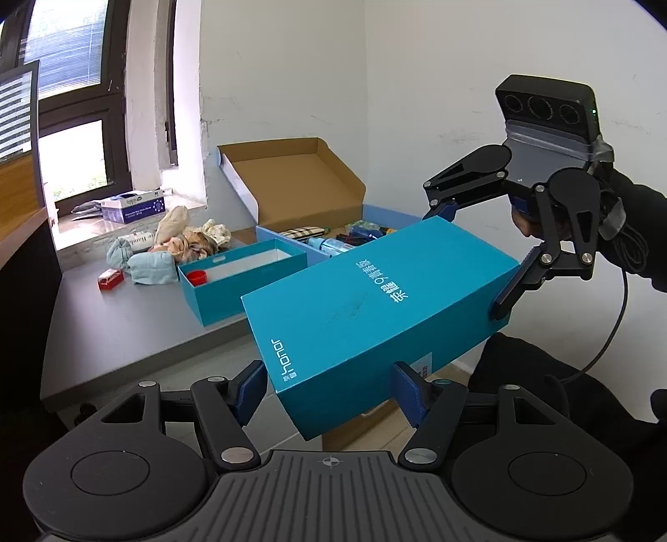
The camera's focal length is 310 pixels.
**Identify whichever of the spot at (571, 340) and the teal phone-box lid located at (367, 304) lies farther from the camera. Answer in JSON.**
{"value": "spot at (571, 340)"}

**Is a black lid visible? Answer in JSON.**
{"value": false}

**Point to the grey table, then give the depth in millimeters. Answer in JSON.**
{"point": [124, 333], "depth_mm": 334}

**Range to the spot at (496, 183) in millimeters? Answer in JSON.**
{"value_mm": 217}

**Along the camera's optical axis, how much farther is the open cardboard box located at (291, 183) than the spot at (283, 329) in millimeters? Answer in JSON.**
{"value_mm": 607}

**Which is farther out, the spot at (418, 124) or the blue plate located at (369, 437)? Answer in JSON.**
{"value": null}

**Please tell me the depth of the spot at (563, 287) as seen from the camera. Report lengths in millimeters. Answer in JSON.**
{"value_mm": 649}

